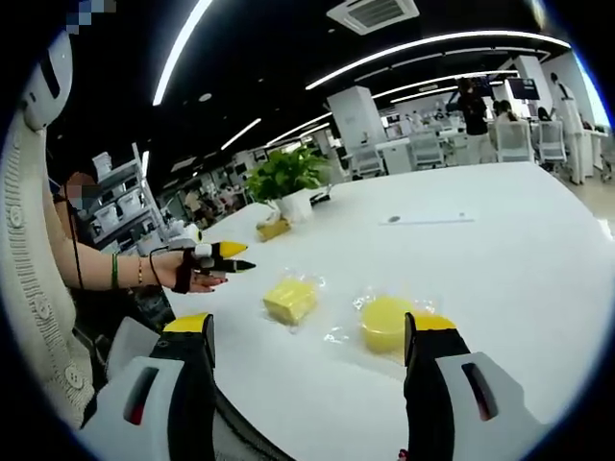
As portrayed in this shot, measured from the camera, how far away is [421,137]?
8.546ft

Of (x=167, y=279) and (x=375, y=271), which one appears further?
(x=375, y=271)

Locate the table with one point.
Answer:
(519, 259)

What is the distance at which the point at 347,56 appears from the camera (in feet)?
9.186

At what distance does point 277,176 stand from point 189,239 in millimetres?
456

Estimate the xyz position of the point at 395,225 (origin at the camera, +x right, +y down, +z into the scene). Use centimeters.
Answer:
(24.6, -0.6, 54.2)

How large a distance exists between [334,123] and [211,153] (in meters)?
3.611

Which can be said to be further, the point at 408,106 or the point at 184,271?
the point at 408,106

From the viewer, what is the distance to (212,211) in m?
5.286

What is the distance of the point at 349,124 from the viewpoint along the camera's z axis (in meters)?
4.952

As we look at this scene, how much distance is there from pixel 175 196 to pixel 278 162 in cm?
558.3

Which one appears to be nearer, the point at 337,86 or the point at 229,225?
the point at 229,225

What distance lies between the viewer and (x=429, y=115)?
4599 millimetres

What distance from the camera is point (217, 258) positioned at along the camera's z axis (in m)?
0.356

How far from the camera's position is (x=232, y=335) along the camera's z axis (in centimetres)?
35.7

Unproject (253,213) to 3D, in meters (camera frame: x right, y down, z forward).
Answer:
(-0.432, -0.105, 1.533)

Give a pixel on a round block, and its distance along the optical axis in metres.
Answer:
(389, 326), 0.223 metres

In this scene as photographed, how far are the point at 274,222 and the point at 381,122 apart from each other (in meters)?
5.571

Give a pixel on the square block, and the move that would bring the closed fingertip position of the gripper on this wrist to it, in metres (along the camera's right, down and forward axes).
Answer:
[290,299], offset (-0.045, 0.076, 0.225)

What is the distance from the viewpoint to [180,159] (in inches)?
178.22
